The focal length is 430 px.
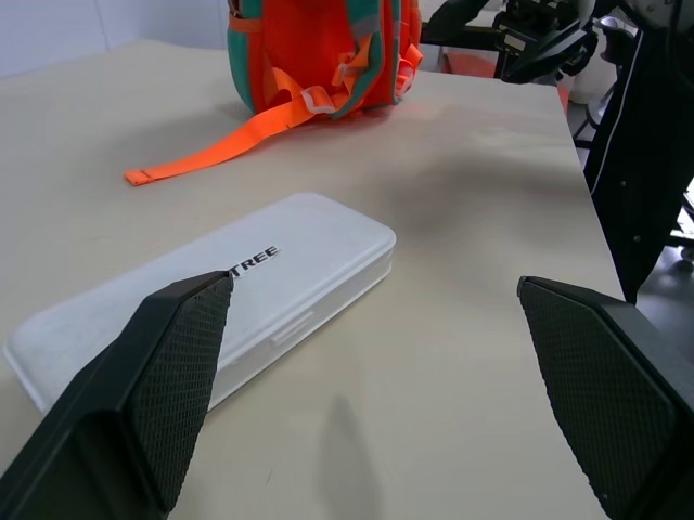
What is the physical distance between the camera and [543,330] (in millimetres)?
93

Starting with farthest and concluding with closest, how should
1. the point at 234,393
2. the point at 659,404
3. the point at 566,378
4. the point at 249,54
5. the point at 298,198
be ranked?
1. the point at 249,54
2. the point at 298,198
3. the point at 234,393
4. the point at 566,378
5. the point at 659,404

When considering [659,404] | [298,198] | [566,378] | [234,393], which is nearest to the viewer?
[659,404]

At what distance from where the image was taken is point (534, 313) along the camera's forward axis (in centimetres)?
9.9

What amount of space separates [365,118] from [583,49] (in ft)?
0.78

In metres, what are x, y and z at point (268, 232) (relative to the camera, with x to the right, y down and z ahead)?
(-0.041, -0.016, 0.225)

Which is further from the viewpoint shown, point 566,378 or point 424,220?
point 424,220

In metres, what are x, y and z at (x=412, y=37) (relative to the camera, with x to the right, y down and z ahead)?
(0.067, -0.230, 0.434)

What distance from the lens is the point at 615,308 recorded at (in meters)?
0.07

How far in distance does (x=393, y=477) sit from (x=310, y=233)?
122 millimetres

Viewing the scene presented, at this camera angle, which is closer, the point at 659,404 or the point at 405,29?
the point at 659,404

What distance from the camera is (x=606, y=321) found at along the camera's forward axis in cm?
7.2

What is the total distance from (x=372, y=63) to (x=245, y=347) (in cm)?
31.4

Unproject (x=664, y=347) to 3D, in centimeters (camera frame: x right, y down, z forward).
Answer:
(4.9, 1.3, 6.6)

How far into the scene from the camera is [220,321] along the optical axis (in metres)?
0.10

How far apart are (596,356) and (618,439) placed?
1.3 cm

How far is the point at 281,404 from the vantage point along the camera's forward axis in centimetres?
18.3

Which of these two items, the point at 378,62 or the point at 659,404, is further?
the point at 378,62

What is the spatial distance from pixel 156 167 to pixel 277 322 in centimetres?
23.6

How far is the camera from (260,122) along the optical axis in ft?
1.29

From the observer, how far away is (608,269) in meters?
0.27

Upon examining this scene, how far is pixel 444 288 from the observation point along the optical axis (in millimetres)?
242

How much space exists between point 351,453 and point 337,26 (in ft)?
1.18
